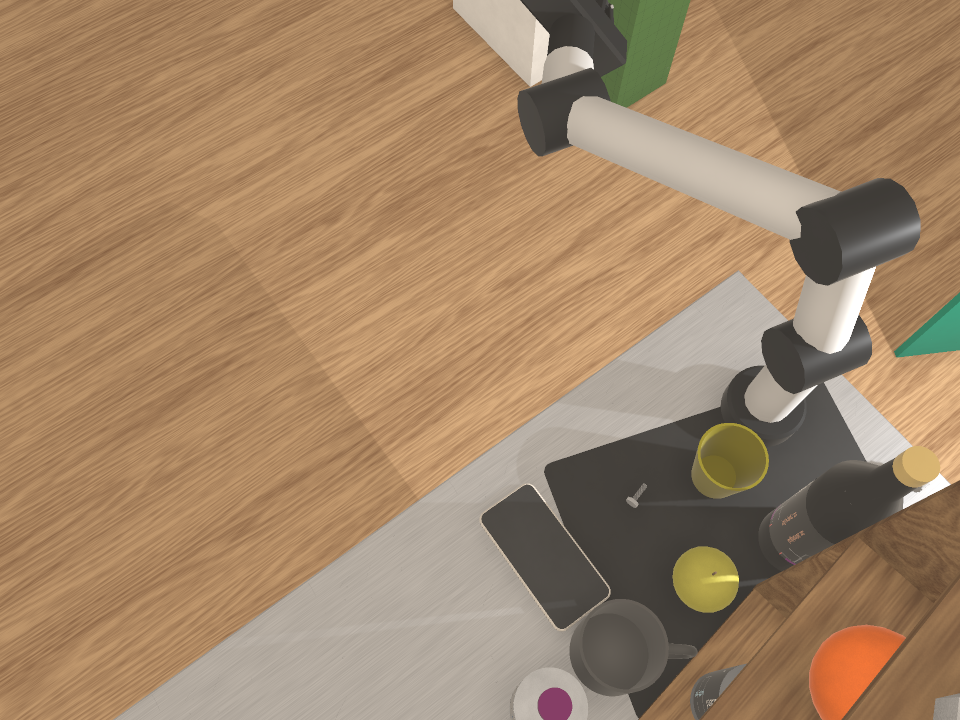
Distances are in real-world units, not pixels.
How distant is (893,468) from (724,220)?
48.08 inches

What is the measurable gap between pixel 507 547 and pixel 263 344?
0.93 m

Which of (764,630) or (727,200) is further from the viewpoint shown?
(764,630)

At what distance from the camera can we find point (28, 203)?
1.84 metres

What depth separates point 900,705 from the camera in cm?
37.4

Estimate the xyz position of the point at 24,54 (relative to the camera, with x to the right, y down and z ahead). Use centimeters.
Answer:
(-108.2, -72.6, 200.8)

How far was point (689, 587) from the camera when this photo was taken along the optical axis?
88.0cm

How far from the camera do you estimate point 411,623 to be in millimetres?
916

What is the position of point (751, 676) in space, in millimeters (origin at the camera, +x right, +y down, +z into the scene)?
(203, 237, 633)

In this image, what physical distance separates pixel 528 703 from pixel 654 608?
0.708 feet

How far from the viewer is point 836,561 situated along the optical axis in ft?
2.20

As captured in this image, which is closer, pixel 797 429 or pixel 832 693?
pixel 832 693

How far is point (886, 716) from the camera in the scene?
0.37 metres

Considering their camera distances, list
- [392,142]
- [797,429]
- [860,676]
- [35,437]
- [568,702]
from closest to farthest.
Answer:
1. [860,676]
2. [568,702]
3. [797,429]
4. [35,437]
5. [392,142]

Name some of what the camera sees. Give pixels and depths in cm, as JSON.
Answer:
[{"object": "mug", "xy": [622, 648], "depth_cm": 90.3}, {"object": "phone", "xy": [544, 557], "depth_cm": 93.6}]

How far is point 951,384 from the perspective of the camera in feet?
5.52

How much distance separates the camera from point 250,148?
190.3 centimetres

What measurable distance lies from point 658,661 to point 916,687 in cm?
48.9
